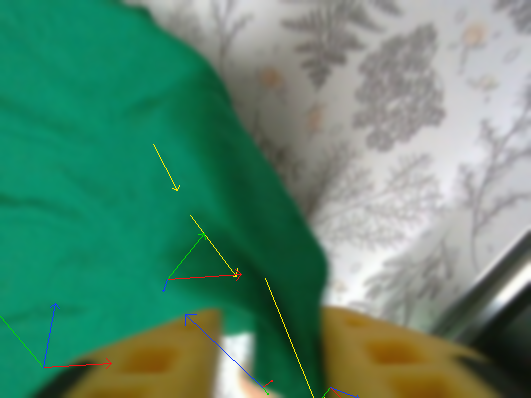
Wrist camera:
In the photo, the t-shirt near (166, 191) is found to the left of the gripper.
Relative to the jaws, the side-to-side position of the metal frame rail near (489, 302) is 13 centimetres right.
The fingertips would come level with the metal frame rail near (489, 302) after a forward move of 7 centimetres.
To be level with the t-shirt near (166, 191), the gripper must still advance 15 centimetres.
